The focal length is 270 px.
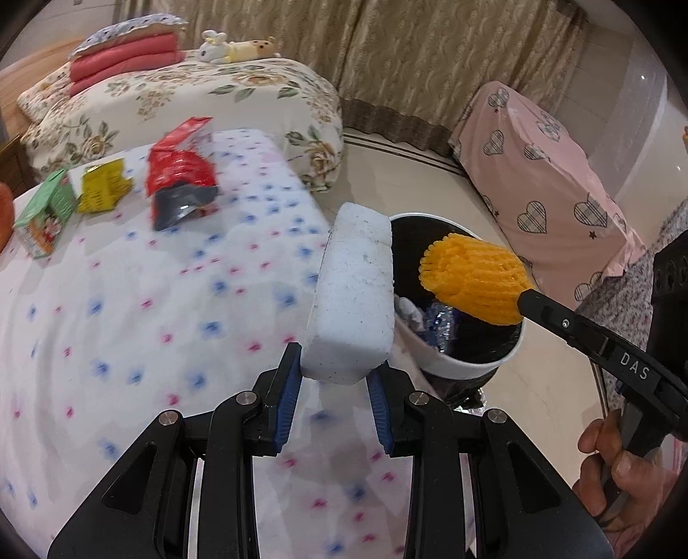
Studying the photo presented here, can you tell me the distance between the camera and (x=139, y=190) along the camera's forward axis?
21.2cm

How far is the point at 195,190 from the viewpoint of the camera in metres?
0.179

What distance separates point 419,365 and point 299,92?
2.632 feet

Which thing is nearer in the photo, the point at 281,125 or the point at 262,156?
the point at 262,156

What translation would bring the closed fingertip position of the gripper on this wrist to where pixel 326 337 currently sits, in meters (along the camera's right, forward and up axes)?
(-0.001, -0.047, 0.017)

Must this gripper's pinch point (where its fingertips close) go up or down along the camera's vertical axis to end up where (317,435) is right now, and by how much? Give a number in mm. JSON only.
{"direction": "down", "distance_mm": 46}

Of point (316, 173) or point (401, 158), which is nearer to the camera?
point (316, 173)

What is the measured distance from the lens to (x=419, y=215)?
305 mm

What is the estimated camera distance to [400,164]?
1.521 m

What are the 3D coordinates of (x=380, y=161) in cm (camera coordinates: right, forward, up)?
(29.8, 147.5, 73.3)

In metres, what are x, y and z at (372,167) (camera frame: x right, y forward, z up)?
(0.234, 1.394, 0.650)

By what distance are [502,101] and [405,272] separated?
71.76 inches

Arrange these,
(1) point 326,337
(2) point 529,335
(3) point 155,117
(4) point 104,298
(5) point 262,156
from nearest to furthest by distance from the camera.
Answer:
(1) point 326,337 → (4) point 104,298 → (5) point 262,156 → (3) point 155,117 → (2) point 529,335

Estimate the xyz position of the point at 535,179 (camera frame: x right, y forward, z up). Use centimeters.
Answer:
(111.3, 104.0, 56.3)

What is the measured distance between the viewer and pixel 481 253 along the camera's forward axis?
0.501ft

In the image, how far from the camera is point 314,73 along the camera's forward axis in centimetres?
103.0

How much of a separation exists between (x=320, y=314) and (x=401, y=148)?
198.4 centimetres

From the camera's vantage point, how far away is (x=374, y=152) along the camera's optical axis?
5.109 feet

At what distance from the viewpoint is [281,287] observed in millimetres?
179

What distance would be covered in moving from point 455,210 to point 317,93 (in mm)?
990

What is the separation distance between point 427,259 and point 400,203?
1.141 m

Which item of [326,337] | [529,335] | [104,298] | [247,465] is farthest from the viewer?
[529,335]

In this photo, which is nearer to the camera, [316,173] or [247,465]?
[247,465]

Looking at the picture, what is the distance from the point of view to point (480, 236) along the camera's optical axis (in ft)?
4.067

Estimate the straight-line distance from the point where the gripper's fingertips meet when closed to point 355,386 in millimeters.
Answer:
34

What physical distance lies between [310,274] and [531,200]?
4.903 ft

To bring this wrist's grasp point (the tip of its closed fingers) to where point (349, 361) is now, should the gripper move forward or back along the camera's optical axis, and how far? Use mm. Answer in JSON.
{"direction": "back", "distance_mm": 39}
